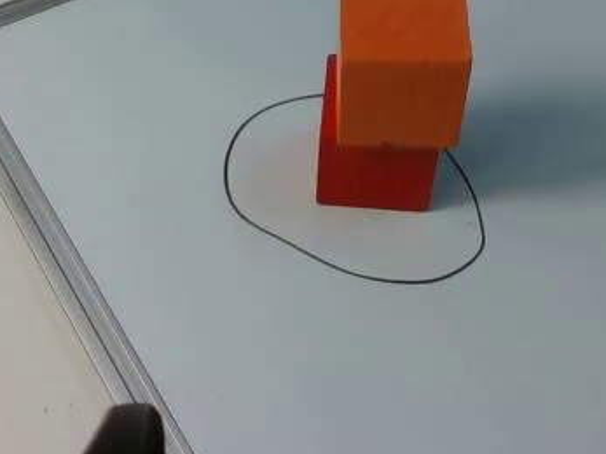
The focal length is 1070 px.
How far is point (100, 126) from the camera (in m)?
0.533
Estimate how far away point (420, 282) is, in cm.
45.9
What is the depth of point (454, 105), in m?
0.423
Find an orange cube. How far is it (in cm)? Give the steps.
Location: (406, 51)
Edges: (337, 61), (470, 61)
Apparent span = 470 − 337 = 133 px
Physical span ≈ 5.0 cm
Depth = focal length × physical span ÷ apparent span = 1070 × 5.0 ÷ 133 = 40.2 cm
